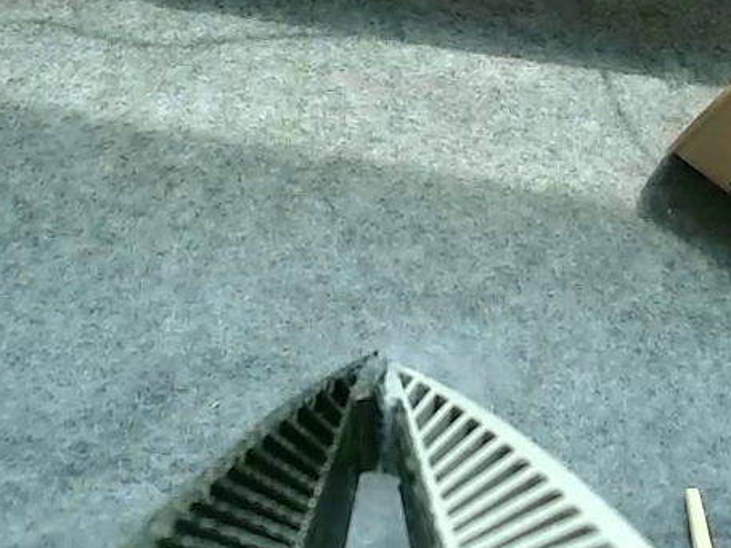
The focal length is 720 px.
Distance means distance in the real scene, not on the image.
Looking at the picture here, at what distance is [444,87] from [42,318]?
16.8 cm

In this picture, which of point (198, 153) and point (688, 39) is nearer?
point (198, 153)

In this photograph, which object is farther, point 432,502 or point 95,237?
point 95,237

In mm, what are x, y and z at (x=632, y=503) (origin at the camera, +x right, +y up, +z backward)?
(80, -69, -214)

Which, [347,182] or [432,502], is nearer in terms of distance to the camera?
[432,502]

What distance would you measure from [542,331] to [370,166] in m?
0.087

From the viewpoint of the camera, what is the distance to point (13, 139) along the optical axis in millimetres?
263

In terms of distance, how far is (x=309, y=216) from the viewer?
256mm

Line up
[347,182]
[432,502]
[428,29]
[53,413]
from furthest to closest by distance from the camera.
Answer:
[428,29] → [347,182] → [53,413] → [432,502]

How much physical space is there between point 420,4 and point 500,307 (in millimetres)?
147

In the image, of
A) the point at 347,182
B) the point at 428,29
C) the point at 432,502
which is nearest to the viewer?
the point at 432,502

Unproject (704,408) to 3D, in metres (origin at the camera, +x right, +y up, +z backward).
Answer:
(0.111, -0.044, -0.231)

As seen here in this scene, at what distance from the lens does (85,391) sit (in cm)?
22.1

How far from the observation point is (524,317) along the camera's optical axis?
0.242 metres

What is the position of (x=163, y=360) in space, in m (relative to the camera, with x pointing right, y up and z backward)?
(-0.061, -0.026, -0.226)

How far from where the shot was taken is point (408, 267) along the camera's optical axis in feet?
0.816

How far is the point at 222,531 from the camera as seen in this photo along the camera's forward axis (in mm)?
90

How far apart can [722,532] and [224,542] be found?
181mm

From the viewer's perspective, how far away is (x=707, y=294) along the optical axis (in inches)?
9.92

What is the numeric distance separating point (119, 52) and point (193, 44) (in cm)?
2.7

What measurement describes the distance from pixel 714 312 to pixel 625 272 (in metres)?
0.034

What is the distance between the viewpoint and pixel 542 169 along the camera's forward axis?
274 mm

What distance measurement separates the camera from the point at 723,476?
22.0cm
